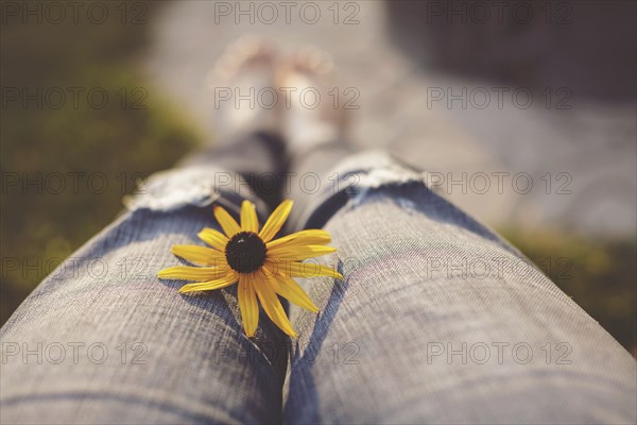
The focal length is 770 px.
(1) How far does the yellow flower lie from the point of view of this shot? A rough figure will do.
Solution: around 33 cm
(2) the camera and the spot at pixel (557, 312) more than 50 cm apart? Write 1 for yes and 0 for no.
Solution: 0
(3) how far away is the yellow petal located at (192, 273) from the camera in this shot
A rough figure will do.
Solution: around 32 cm
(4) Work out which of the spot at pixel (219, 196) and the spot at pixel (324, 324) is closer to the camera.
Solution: the spot at pixel (324, 324)
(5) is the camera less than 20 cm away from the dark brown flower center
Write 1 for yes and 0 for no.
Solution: 0
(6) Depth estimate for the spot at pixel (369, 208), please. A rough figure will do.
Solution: around 36 cm
